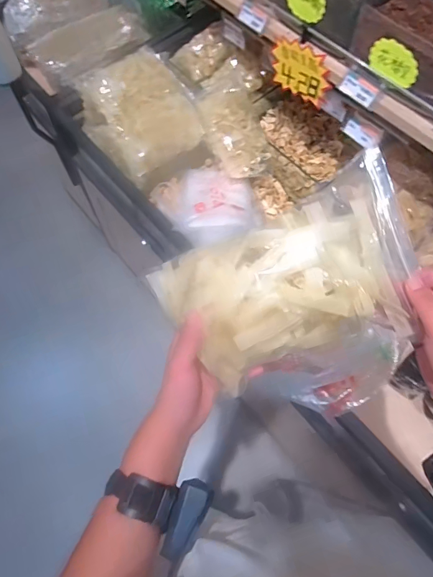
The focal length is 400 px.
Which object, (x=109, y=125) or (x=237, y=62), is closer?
(x=109, y=125)

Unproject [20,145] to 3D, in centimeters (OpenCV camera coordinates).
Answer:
(-108.0, -79.0, 217.5)

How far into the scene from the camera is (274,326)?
41.9cm

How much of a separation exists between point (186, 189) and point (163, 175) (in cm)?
7.2

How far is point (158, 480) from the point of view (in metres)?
0.417

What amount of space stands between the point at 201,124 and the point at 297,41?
308 millimetres

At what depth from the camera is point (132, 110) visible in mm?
1032

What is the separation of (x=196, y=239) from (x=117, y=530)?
691 mm

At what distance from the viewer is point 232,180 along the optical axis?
1119mm

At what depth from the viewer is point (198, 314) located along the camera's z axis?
1.395 ft

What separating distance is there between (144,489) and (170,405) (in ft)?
0.270

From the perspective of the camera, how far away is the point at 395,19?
2.517ft

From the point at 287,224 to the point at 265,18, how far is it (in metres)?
0.796

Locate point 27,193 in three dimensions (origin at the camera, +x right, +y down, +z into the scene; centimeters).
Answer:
(-106.7, -53.8, 223.6)

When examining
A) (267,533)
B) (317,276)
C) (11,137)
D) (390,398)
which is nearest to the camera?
(317,276)

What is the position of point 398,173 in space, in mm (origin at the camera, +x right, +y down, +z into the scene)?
(481, -307, 1043)

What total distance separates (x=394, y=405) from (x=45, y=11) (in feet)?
5.378

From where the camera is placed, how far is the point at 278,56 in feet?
3.164

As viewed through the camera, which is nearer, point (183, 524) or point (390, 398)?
point (183, 524)

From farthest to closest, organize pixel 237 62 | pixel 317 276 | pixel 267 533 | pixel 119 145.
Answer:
pixel 237 62
pixel 119 145
pixel 267 533
pixel 317 276

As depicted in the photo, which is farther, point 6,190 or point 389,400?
point 6,190

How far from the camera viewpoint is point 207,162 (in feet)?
3.802

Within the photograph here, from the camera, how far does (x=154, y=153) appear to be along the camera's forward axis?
3.402 ft
